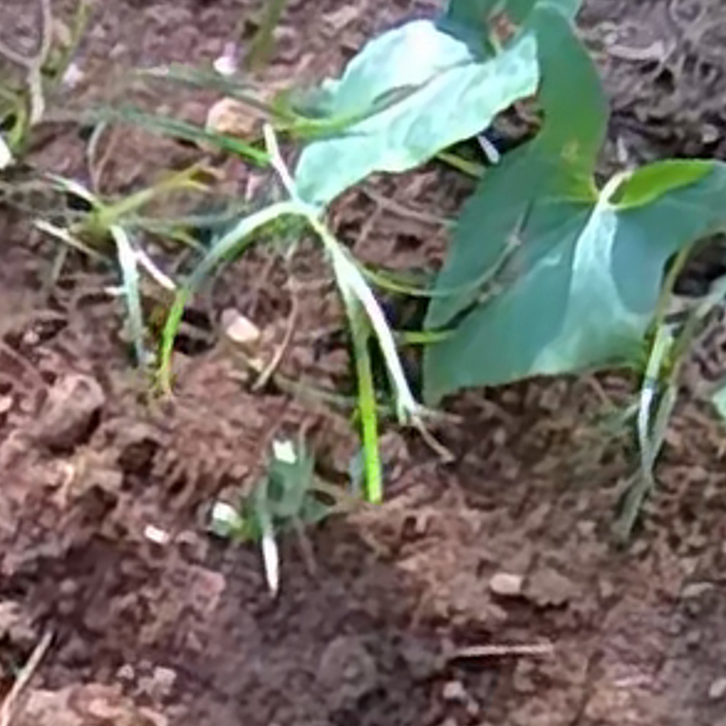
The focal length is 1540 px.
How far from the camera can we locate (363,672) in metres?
0.382

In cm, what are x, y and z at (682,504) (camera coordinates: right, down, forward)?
(8.3, 3.7, 40.2)

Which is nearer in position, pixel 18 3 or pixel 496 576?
pixel 496 576

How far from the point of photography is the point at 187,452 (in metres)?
0.417

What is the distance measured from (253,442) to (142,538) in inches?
1.50

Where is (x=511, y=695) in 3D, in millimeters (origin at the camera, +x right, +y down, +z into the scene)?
(37, 81, 386)

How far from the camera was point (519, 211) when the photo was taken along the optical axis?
364 mm

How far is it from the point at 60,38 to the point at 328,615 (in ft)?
0.776

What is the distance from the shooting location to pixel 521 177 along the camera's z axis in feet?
1.199

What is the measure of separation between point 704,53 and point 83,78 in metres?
0.204

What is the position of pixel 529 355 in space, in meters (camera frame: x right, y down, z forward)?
(0.039, -0.002, 0.359)

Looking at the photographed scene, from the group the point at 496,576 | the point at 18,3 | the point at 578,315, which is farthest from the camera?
the point at 18,3

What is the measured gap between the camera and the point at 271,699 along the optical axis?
1.243 feet

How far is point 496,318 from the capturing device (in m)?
0.361

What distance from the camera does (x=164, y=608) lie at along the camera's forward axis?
40.3 cm

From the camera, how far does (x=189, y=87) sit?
0.504 m

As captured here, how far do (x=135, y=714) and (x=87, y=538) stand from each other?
0.048 metres

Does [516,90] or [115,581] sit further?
[115,581]

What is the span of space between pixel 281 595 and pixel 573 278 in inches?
4.34

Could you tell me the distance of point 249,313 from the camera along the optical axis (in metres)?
0.456

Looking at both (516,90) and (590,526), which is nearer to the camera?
(516,90)

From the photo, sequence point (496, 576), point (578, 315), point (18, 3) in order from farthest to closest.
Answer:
1. point (18, 3)
2. point (496, 576)
3. point (578, 315)

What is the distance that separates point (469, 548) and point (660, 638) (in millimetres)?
54
